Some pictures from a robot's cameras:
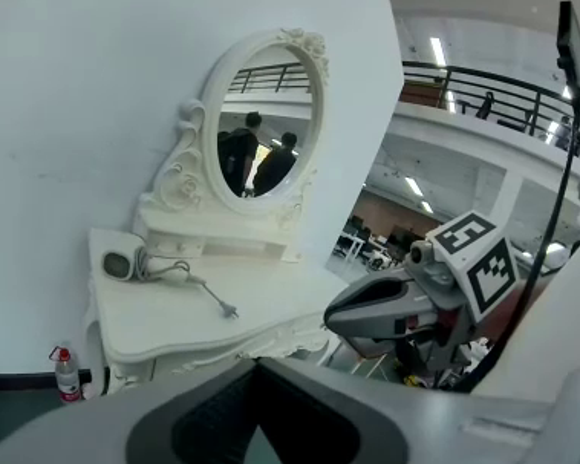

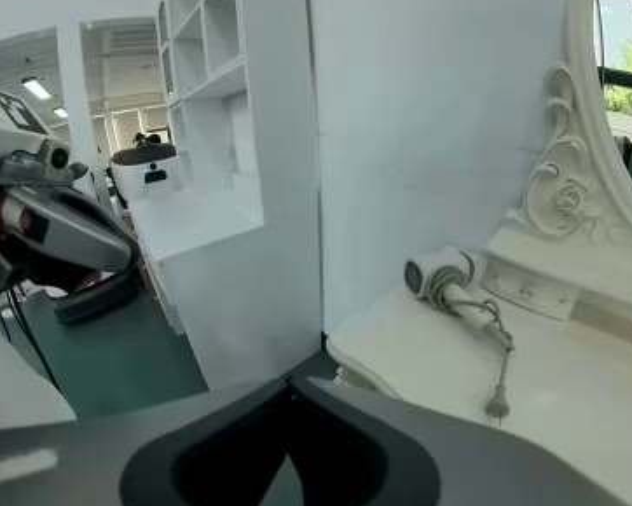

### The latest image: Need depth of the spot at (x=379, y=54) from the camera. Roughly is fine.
About 0.63 m.

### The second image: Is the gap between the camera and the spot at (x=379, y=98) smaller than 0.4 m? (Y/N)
N

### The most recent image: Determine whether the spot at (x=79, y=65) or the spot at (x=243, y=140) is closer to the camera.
Closer: the spot at (x=243, y=140)

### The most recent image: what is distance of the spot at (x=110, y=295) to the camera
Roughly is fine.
I'd estimate 1.56 m.

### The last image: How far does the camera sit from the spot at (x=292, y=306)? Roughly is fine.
Somewhere near 1.09 m.

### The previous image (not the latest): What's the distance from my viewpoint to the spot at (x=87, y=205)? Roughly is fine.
Its depth is about 0.50 m.

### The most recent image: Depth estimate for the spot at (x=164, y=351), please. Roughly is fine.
About 1.32 m.

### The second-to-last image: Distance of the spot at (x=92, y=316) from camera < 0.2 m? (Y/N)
N

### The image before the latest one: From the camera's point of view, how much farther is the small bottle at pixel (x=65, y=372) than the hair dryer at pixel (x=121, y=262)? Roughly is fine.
The gap is 0.11 m.

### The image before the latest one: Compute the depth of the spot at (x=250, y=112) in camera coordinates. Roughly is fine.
About 0.76 m.

